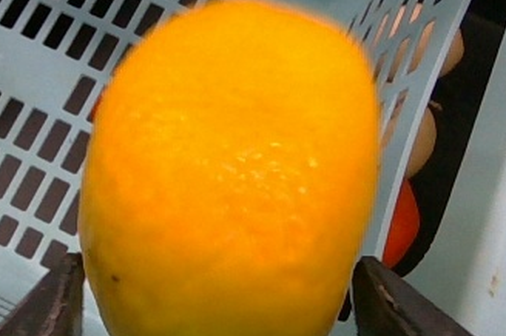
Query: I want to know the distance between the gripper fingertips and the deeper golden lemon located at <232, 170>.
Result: Close to 0.022 m.
